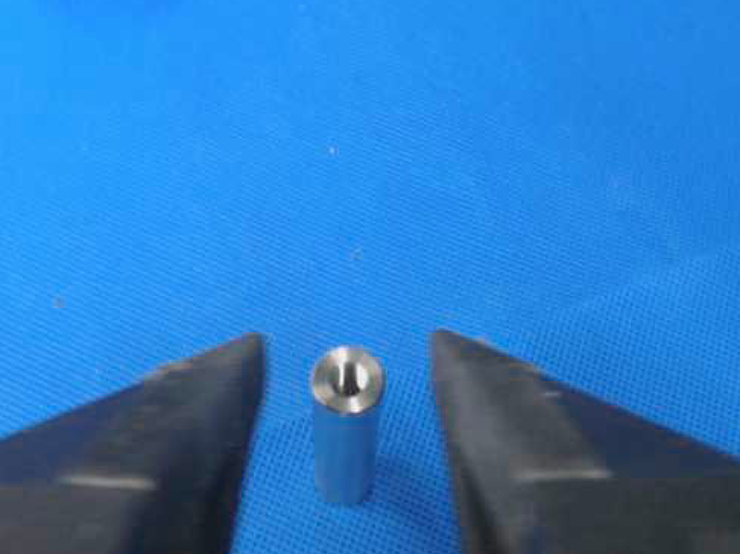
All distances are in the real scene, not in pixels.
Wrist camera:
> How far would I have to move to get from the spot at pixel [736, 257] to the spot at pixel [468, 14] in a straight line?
About 9.5 cm.
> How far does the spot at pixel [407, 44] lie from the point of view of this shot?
About 25.8 cm.
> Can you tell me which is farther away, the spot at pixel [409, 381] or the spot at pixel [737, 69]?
The spot at pixel [737, 69].
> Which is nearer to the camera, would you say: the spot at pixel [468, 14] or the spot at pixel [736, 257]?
The spot at pixel [736, 257].
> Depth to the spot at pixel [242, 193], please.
About 23.4 cm.
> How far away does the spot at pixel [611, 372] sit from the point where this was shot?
About 20.7 cm.
